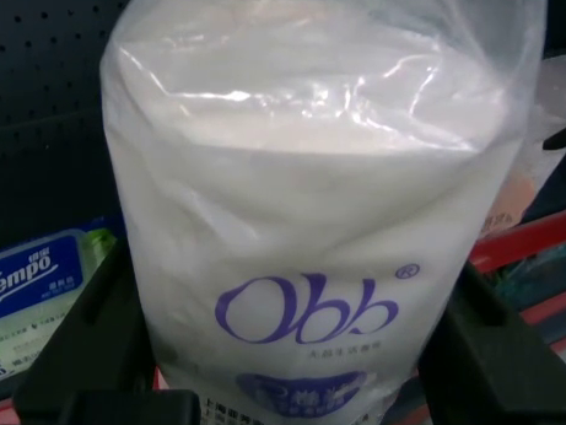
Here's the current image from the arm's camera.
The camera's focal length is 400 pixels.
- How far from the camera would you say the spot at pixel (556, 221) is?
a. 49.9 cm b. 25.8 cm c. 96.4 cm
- a
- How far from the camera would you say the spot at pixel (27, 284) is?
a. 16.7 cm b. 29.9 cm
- b
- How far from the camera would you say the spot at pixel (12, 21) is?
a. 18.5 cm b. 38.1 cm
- b
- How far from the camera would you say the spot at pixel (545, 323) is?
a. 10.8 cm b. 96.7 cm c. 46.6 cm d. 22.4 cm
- b
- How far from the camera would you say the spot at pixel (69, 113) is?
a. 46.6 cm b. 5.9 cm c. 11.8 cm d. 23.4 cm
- a
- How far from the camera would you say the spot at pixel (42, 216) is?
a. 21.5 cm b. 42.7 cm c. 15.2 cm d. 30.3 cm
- b
